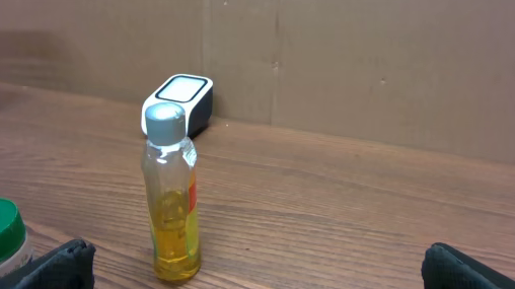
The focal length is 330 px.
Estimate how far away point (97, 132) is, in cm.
58.5
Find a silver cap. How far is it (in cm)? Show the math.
Location: (164, 114)
Edges: (163, 102), (168, 144)
Apparent span = √((168 - 163)² + (144 - 102)²) = 42 px
Real span ≈ 3.4 cm
Distance = focal length · real span / apparent span = 330 · 3.4 / 42 = 26.7 cm
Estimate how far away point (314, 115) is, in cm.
63.0
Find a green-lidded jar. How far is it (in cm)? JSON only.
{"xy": [2, 249], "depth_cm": 23.6}
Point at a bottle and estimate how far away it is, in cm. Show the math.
Location: (169, 158)
Edges: (146, 193), (195, 191)
Apparent span = √((195 - 146)² + (193 - 191)²) = 49 px
Real span ≈ 4.0 cm
Distance = focal length · real span / apparent span = 330 · 4.0 / 49 = 26.9 cm
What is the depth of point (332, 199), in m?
0.442
